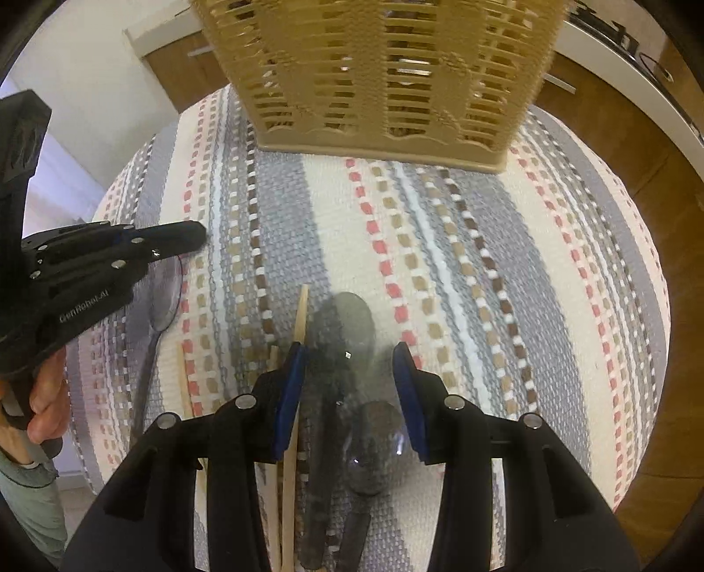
Question: Is point (x=323, y=342) nearer the camera than point (x=419, y=411), or is it the reverse?
Answer: point (x=419, y=411)

Question: Is point (x=412, y=456) nearer the camera than point (x=342, y=204), or is it the reverse?
Answer: point (x=412, y=456)

Question: Is point (x=170, y=268) nearer the camera than point (x=506, y=336), or is it the reverse?
Answer: point (x=506, y=336)

Question: Give me the range from the camera to point (x=486, y=168). Answer in millimeters. Digits only.
Answer: 151

Question: If you stretched a string from point (x=506, y=336) straight to point (x=170, y=268), how long would it be, in millimeters? Digits only.
Answer: 213

Question: Determine the distance from point (x=412, y=456) to point (x=486, y=168). Answer in millimeters. Digits only.
Answer: 176

